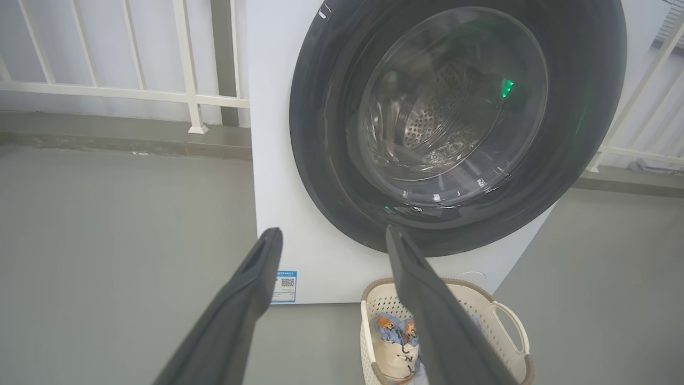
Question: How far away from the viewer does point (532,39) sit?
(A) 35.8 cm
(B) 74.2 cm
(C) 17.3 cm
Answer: (A)

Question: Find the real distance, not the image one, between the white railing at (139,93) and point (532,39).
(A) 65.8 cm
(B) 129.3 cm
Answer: (B)

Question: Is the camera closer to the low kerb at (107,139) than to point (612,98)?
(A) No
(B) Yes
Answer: (A)

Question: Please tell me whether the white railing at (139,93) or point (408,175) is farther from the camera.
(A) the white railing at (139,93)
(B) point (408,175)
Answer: (A)

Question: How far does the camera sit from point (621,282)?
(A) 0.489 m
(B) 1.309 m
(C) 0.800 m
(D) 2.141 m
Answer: (C)

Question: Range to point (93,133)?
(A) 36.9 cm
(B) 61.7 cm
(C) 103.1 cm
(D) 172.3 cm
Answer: (C)

